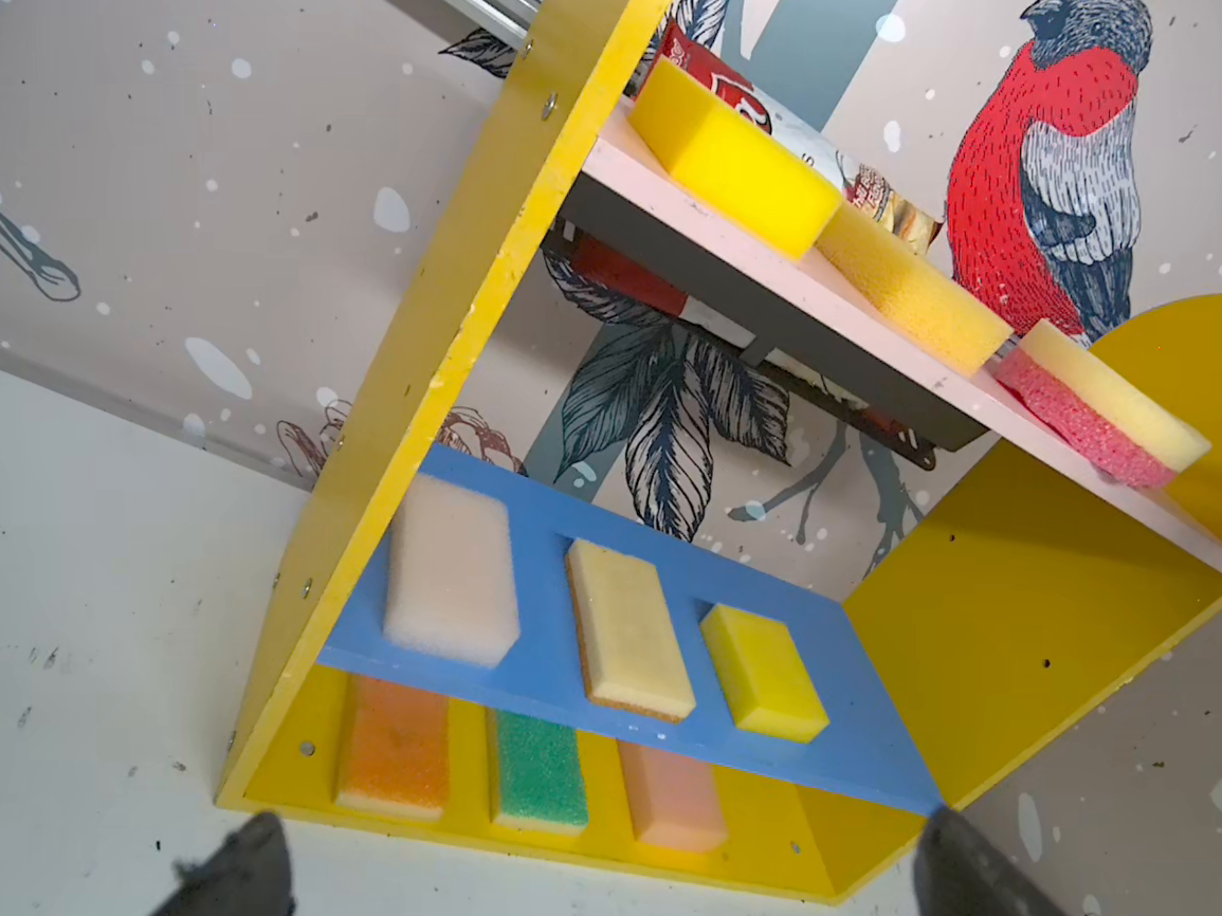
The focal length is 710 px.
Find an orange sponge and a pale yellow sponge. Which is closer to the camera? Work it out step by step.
Orange sponge: at (395, 735), depth ≈ 47.3 cm
Pale yellow sponge: at (719, 153), depth ≈ 27.1 cm
Depths: 27.1 < 47.3
Closer to the camera: pale yellow sponge
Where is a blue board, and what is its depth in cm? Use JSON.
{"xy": [860, 757], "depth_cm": 54.3}
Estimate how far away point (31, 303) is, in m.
0.58
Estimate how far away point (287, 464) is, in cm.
67.9
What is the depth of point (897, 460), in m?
0.76
